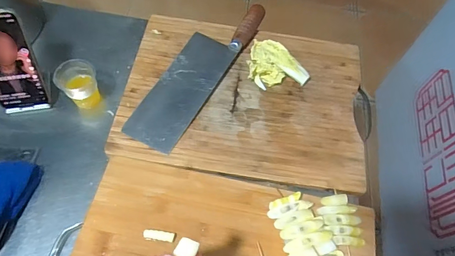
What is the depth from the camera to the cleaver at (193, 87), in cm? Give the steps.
Edges: (253, 4), (149, 146)
Actual size parallel to the image plane ≈ 29.6 cm
Apparent size = sqrt((253 - 149)^2 + (146 - 4)^2) = 176 px
Focal length ≈ 340 px
Distance = focal length * actual size / apparent size = 340 * 29.6 / 176 = 57.2 cm
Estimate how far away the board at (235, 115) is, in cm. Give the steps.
Edges: (114, 115), (365, 156)
Actual size parallel to the image plane ≈ 42.6 cm
Apparent size = sqrt((365 - 114)^2 + (156 - 115)^2) = 254 px
Distance = focal length * actual size / apparent size = 340 * 42.6 / 254 = 57.0 cm
